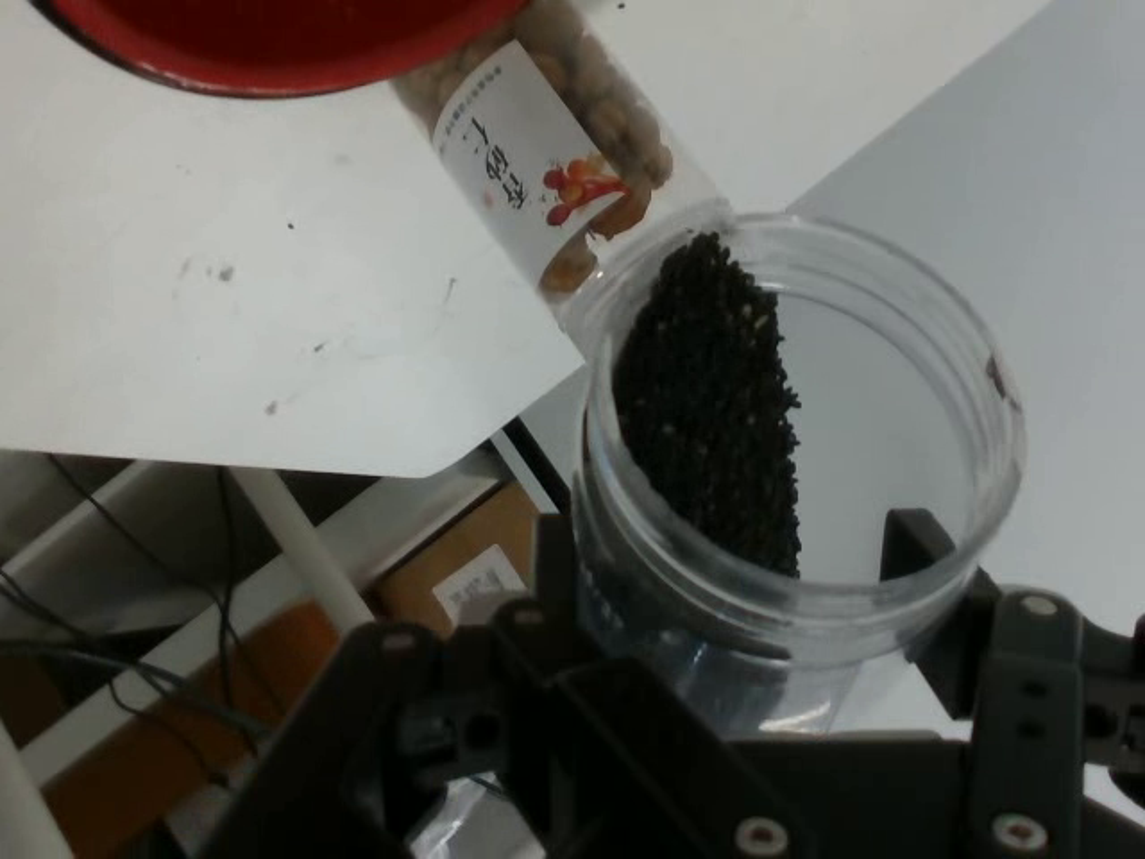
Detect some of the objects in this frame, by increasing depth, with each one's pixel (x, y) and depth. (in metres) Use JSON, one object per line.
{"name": "red bowl", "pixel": [222, 47], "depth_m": 0.215}
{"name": "labeled plastic nut jar", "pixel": [560, 156], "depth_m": 0.312}
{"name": "brown cardboard box", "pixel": [135, 777], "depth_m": 1.294}
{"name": "brown cardboard box", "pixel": [491, 544], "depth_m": 1.295}

